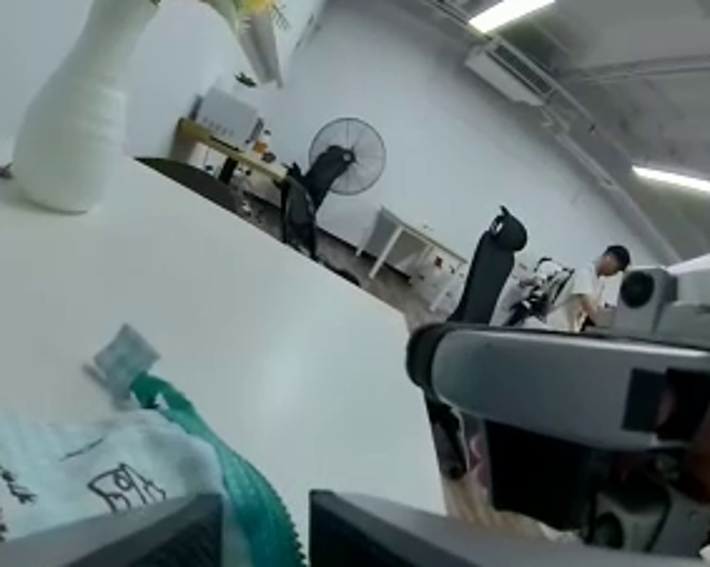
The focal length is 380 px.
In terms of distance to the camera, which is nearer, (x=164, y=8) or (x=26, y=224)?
(x=26, y=224)

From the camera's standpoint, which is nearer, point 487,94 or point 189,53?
point 189,53

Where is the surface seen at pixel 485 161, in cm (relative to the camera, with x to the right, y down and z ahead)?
(174.7, -160.3, 499.4)

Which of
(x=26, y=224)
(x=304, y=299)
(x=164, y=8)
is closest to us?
(x=26, y=224)

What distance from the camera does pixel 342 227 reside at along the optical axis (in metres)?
4.97

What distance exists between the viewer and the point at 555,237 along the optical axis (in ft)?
17.71

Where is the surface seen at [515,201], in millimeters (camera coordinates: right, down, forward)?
(2214, -1119, 5190)

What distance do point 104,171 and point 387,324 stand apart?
15.33 inches

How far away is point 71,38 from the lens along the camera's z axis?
0.63 m

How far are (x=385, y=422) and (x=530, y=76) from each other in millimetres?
5105

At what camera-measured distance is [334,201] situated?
16.003 feet

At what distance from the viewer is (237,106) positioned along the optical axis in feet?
6.31

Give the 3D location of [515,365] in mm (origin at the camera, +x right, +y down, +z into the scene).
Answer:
(46, 23, 107)

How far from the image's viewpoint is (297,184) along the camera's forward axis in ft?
4.78

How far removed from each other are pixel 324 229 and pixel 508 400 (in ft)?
16.09

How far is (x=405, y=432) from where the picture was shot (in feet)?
0.95

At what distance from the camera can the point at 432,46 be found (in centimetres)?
451.6

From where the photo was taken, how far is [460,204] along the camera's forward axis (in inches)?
199.62

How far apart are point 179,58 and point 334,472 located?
1.74 meters

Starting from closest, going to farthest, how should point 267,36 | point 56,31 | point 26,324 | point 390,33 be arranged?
point 26,324
point 56,31
point 267,36
point 390,33

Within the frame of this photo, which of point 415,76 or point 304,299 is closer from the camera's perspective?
point 304,299

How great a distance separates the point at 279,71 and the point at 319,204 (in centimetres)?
161.8

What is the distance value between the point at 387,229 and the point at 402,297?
99.4cm
